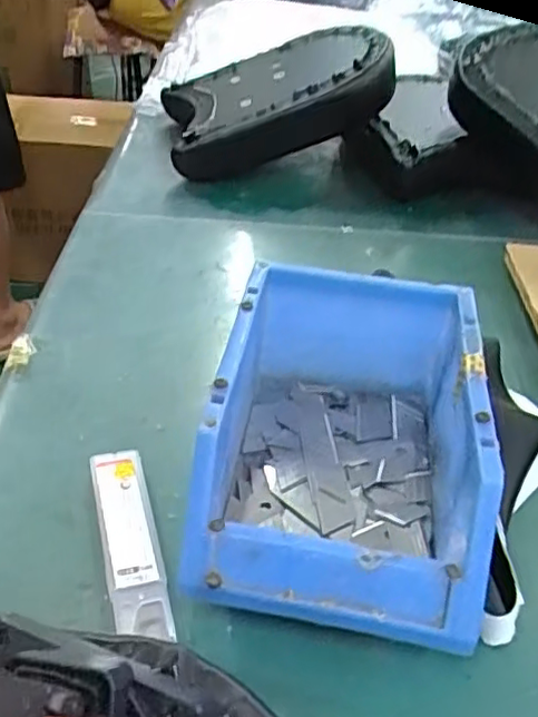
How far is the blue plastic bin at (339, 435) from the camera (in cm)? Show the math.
Opposite edges: (381, 277), (329, 628)
Real size ≈ 16.6 cm
Apparent size = √((381 − 329)² + (628 − 277)²) = 355 px
Focal length ≈ 710 px
Distance from the camera = focal length × real size / apparent size = 710 × 16.6 / 355 = 33.2 cm
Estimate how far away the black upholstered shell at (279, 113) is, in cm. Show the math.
Opposite edges: (172, 146), (394, 60)
Real size ≈ 23.0 cm
Apparent size = √((394 − 172)² + (146 − 60)²) = 238 px
Distance from the camera = focal length × real size / apparent size = 710 × 23.0 / 238 = 68.6 cm
